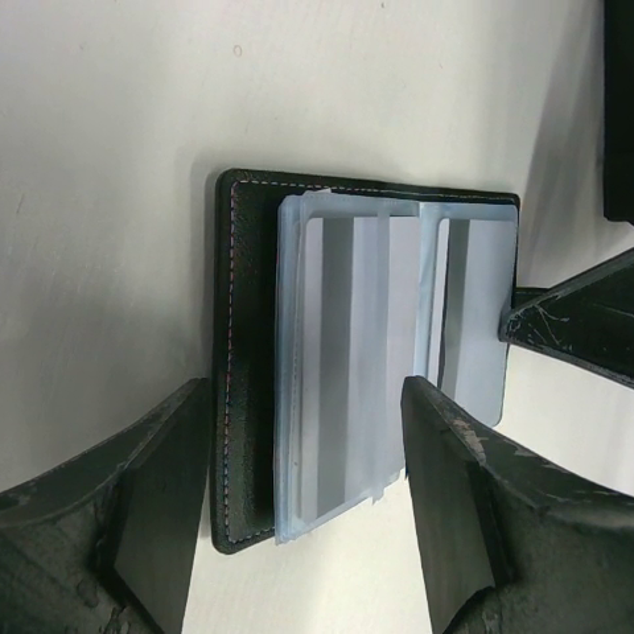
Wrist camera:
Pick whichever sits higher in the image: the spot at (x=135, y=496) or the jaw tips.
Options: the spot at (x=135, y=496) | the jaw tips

the jaw tips

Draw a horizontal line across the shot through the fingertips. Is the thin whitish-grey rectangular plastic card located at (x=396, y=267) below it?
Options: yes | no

no

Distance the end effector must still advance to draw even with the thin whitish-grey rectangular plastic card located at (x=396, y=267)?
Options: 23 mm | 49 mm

49 mm

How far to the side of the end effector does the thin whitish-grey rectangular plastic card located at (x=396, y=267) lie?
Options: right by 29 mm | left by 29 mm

right by 29 mm

